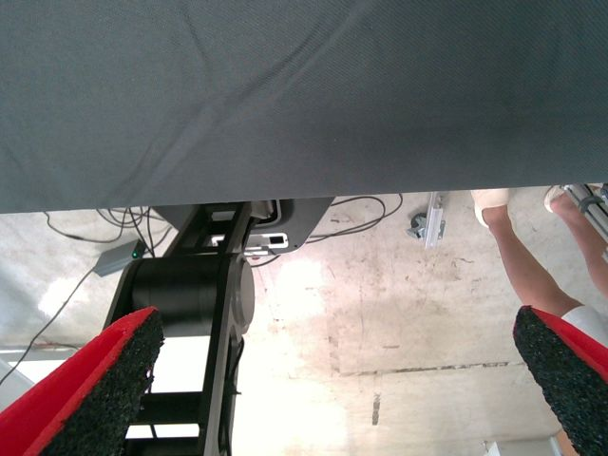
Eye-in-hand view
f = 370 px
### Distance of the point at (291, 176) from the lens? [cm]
21.2

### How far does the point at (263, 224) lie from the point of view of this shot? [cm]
100.6

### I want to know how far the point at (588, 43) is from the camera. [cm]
16.2

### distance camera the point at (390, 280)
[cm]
180.7

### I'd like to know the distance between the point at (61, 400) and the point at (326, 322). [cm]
207.2

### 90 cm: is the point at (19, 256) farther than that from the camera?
yes

